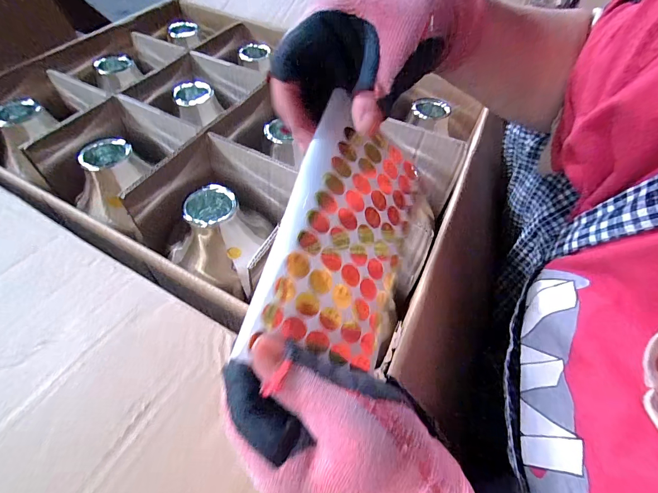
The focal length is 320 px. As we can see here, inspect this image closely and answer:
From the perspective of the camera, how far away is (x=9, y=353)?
213mm

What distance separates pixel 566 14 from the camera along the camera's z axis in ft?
0.848

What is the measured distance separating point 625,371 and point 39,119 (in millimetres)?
589

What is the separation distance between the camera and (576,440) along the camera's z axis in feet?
0.572

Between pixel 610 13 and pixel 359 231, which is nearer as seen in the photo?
pixel 359 231

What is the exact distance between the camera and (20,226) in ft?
0.888

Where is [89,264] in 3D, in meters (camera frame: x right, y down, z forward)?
(-0.194, 0.015, 0.259)

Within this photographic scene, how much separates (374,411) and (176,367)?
147 mm

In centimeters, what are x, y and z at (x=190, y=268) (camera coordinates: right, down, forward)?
(-14.3, 2.3, 32.9)

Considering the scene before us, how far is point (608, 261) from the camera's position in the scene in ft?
0.624

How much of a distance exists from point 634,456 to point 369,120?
0.679 feet

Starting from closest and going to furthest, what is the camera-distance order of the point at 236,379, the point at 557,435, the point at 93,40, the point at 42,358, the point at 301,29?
the point at 236,379
the point at 301,29
the point at 557,435
the point at 42,358
the point at 93,40

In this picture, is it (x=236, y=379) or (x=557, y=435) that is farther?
(x=557, y=435)

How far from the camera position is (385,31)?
0.548 ft

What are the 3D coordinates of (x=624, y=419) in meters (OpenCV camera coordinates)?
(0.150, 0.087, 0.162)

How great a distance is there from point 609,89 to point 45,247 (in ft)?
1.419

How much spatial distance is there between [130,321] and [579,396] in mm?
292

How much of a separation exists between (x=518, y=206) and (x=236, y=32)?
52.2 centimetres

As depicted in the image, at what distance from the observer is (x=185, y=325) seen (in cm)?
23.3

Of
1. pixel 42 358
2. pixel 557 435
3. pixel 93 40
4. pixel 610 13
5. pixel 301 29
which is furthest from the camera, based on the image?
pixel 93 40

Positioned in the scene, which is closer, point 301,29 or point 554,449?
point 301,29

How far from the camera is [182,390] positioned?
0.208m

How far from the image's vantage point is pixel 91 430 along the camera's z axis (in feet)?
0.633
